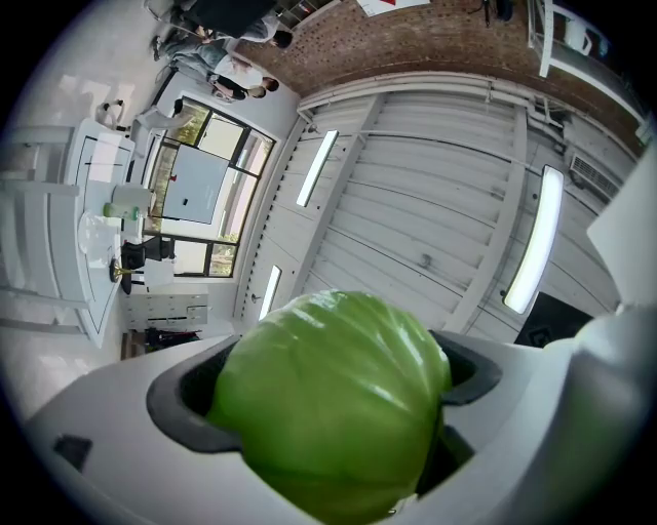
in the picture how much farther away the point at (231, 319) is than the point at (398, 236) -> 2.29 m
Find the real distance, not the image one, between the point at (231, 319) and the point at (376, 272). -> 4.31 m
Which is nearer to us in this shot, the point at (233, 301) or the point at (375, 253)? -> the point at (375, 253)
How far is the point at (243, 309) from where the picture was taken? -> 3.86 m
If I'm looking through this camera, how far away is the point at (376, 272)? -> 1.73 m
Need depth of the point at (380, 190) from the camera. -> 1.73 m
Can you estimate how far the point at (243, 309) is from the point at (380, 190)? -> 4.30 m
